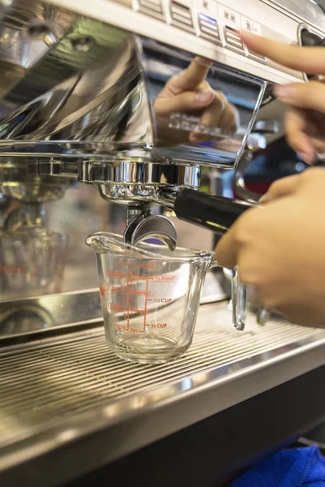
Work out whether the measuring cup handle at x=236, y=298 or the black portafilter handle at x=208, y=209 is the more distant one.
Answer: That's the measuring cup handle.
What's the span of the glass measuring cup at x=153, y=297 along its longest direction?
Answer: About 14.1cm.
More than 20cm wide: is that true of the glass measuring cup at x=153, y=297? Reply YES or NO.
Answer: NO
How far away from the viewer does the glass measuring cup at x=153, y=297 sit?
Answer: Close to 58.1cm.
